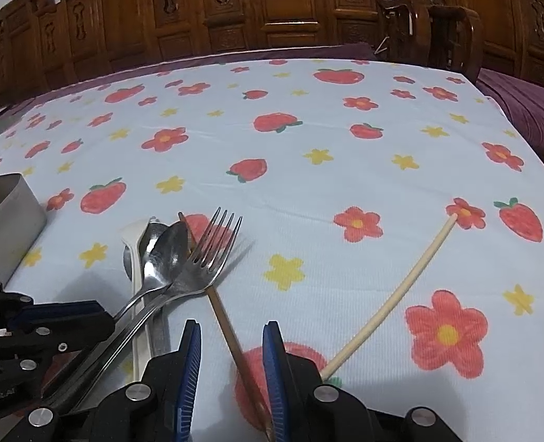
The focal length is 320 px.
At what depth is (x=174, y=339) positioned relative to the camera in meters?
0.167

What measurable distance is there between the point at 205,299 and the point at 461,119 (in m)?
0.374

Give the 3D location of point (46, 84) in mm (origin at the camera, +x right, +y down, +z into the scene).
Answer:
(-1145, -764, 1283)

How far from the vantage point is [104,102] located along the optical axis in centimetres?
51.6

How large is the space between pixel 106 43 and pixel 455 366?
1.582 meters

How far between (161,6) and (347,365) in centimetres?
140.7

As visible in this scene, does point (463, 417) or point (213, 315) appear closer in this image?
point (463, 417)

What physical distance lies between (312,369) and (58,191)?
0.334 metres

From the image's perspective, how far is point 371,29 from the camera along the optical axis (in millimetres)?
985

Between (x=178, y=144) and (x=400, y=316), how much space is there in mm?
278

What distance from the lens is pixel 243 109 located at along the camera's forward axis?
389 millimetres

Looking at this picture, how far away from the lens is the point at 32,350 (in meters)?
0.100

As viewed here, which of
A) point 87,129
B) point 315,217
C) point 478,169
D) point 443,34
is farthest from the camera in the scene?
point 443,34

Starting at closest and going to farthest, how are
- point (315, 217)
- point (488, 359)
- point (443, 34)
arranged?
point (488, 359)
point (315, 217)
point (443, 34)

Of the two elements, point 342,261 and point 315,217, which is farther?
point 315,217

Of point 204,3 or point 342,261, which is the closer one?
point 342,261

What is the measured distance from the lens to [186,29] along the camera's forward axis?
3.604 ft

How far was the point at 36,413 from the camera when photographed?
53mm

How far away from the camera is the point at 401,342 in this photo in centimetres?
15.6

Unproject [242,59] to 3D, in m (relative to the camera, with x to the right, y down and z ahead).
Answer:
(-0.082, -0.541, 0.978)

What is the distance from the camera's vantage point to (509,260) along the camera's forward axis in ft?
0.617

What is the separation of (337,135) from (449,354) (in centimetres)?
23.6

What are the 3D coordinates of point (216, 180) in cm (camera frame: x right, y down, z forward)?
(-4.7, -3.6, 27.7)
